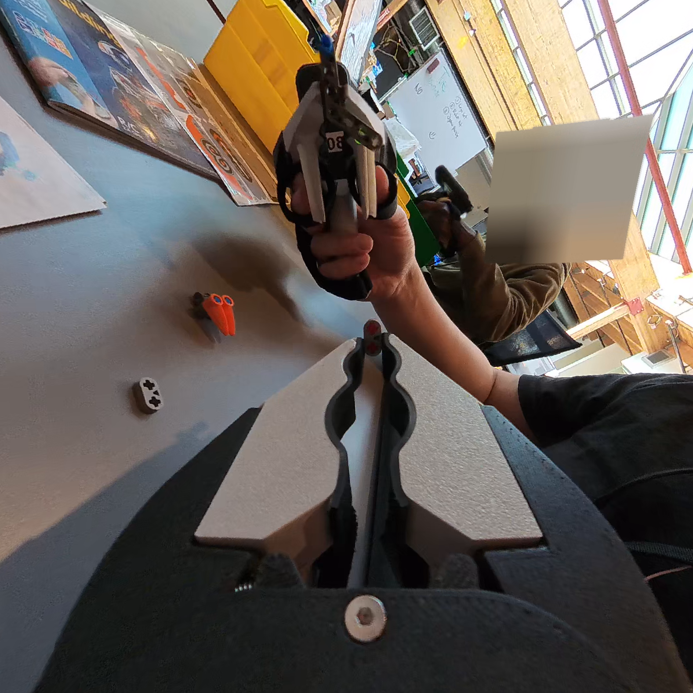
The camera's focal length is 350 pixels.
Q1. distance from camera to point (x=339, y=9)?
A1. 4761 mm

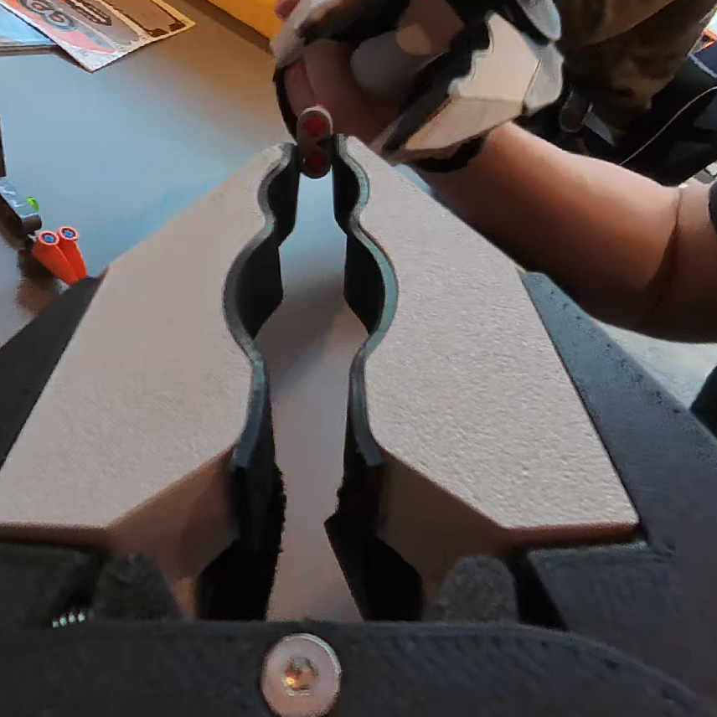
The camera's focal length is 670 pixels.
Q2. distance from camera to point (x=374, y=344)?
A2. 86 mm

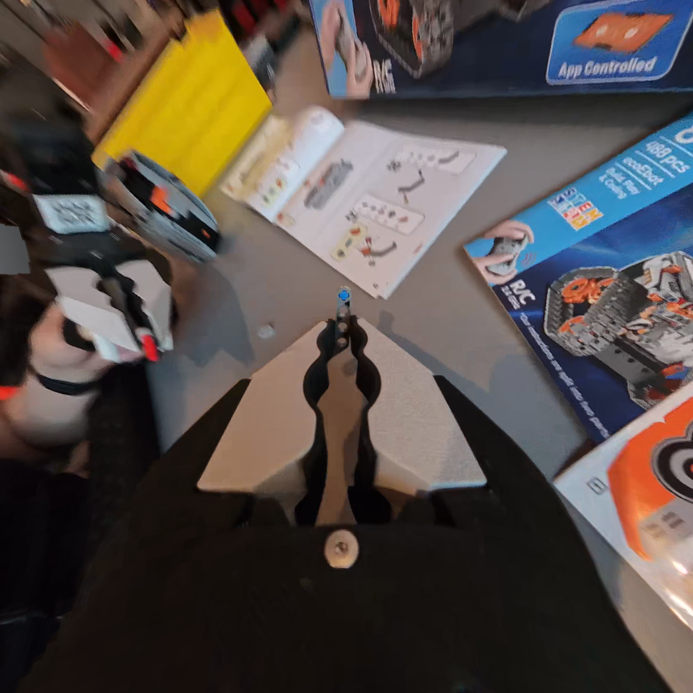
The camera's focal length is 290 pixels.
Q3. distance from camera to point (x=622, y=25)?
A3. 128 mm

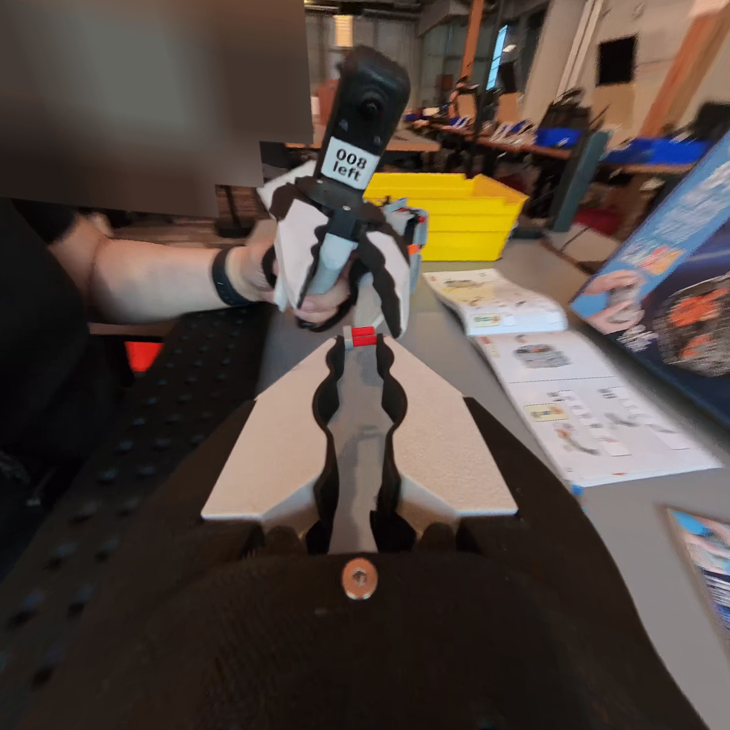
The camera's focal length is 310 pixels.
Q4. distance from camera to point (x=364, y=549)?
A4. 183 mm

